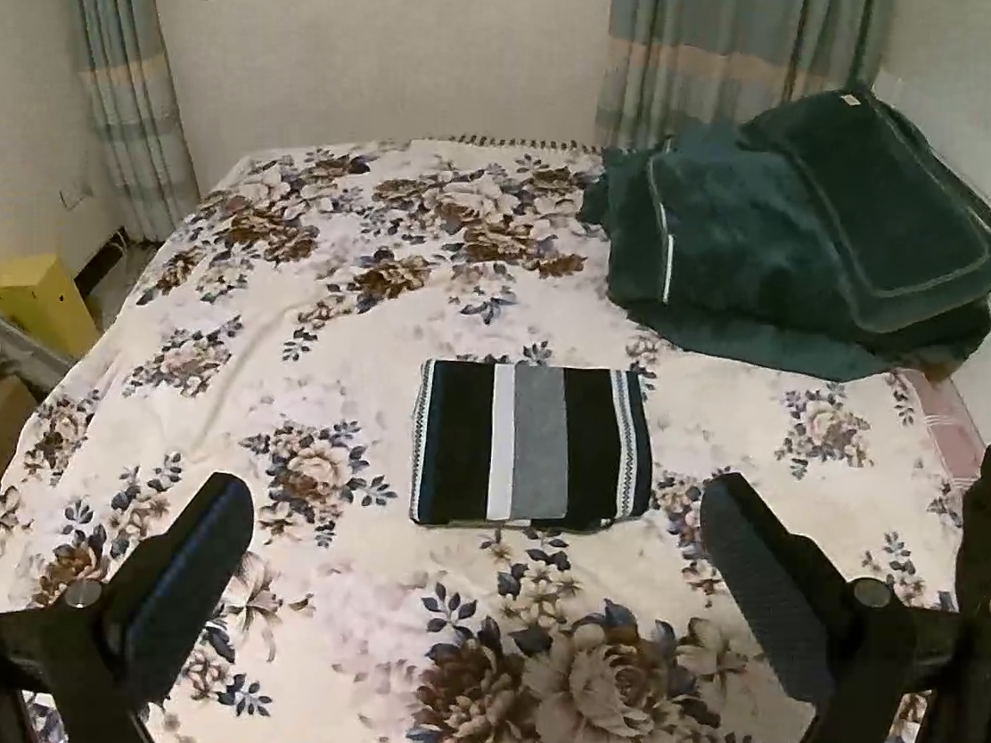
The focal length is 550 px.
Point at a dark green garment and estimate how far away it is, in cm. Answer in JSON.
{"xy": [808, 237], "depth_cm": 85.3}
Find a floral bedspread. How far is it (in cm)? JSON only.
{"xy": [392, 691], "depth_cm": 50.0}
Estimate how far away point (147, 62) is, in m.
1.44
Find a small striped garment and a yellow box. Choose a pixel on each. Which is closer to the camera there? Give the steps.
Small striped garment: pixel (536, 445), depth: about 65.9 cm
Yellow box: pixel (36, 293), depth: about 123.5 cm
Comparison: 65.9 < 123.5
Closer: small striped garment
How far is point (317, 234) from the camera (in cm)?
114.0
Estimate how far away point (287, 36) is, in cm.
149.9
